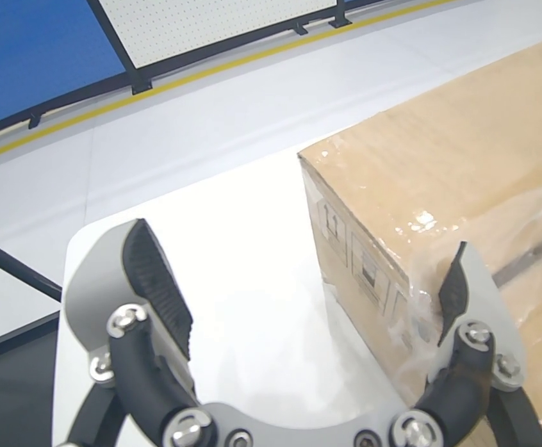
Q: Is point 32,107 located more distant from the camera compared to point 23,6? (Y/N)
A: Y
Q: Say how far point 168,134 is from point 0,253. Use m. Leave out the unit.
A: 1.35
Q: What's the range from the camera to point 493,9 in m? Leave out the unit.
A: 1.92
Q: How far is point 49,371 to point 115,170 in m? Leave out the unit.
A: 1.24
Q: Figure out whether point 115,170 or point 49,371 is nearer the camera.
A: point 49,371
